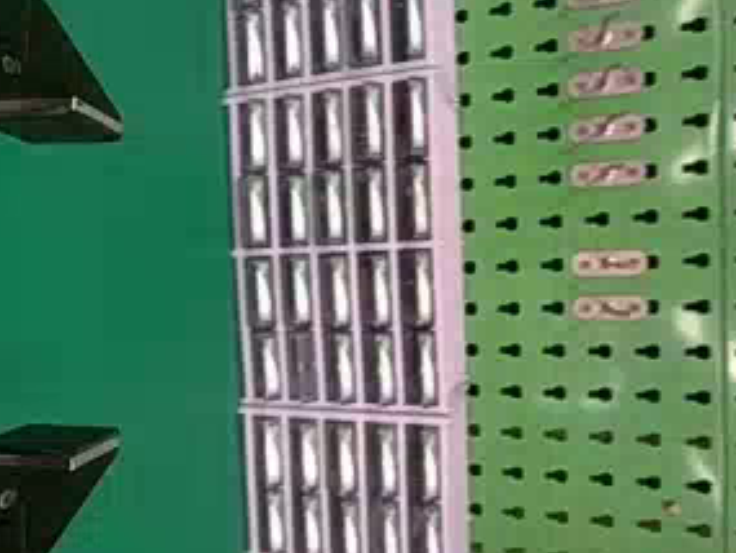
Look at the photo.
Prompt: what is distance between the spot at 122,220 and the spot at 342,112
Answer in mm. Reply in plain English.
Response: Taking depth into account, the spot at 122,220 and the spot at 342,112 are 234mm apart.

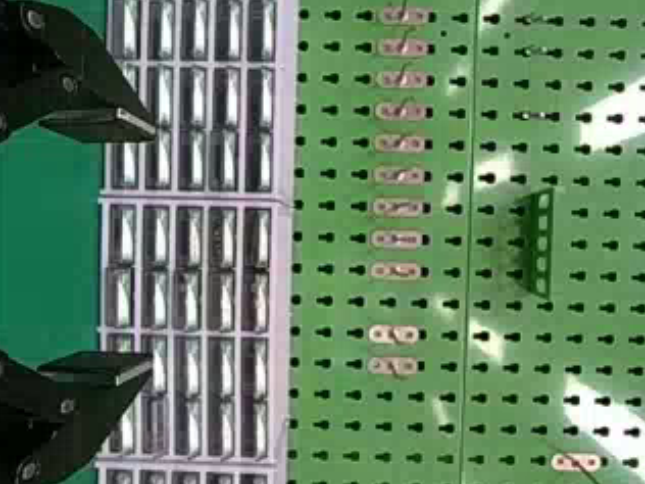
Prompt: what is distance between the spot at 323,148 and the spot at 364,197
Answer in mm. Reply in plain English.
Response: Taking depth into account, the spot at 323,148 and the spot at 364,197 are 100mm apart.

